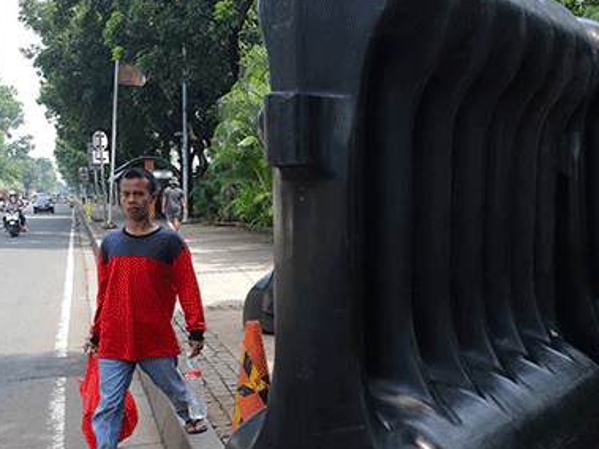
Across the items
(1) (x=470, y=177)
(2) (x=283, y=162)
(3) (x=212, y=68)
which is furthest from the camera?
(3) (x=212, y=68)

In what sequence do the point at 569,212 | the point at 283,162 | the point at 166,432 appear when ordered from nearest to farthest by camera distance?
the point at 283,162 < the point at 569,212 < the point at 166,432

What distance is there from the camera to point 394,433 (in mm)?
2800

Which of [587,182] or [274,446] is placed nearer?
[274,446]

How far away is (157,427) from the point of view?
583cm

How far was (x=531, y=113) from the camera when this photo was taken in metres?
3.84

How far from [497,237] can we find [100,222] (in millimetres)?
34484

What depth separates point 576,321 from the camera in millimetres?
4386

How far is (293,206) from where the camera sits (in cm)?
288

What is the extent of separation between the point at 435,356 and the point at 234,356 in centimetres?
418

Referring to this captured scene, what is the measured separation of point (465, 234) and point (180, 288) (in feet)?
5.70

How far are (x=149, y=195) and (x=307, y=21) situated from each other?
1.93 metres

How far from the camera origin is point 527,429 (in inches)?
124

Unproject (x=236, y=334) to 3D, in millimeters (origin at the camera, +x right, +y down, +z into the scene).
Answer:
(-630, 1103, 8326)

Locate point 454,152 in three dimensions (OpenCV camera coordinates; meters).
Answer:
(0.65, -0.30, 3.46)

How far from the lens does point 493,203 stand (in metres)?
3.67

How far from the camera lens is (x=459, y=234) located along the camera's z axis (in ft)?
11.4

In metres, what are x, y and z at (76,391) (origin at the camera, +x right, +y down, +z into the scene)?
(-1.83, 1.38, 6.90)

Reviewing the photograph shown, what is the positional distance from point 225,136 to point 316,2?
17.4 m

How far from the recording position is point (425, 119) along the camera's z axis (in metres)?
3.25

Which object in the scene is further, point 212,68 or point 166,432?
point 212,68

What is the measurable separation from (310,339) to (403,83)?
38.9 inches

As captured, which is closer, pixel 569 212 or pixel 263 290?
pixel 569 212
